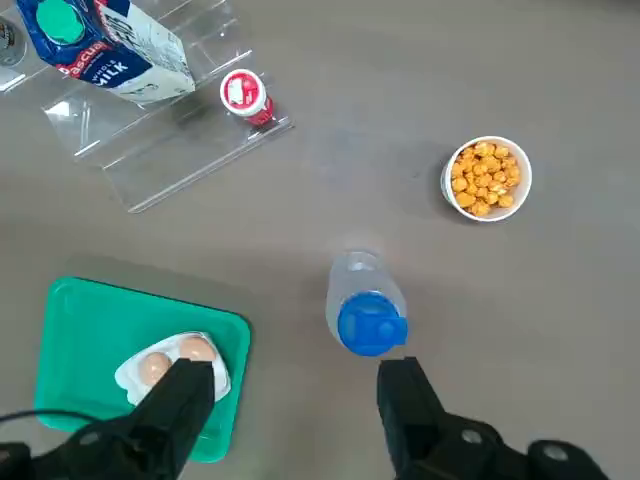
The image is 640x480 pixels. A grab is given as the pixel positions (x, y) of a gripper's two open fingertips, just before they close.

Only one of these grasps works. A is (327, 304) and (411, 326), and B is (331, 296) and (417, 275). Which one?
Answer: A

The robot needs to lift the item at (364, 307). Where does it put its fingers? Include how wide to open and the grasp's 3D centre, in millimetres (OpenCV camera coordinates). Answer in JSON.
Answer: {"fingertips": [[325, 326], [409, 303]], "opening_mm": 90, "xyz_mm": [46, 73, 400]}

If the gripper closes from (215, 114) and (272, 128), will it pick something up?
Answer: No

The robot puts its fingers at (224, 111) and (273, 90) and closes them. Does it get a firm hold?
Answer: Yes

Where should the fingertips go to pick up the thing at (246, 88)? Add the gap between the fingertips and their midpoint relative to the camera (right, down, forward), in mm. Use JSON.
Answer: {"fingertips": [[227, 117], [267, 78]], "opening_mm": 73, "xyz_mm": [-100, -193, 510]}

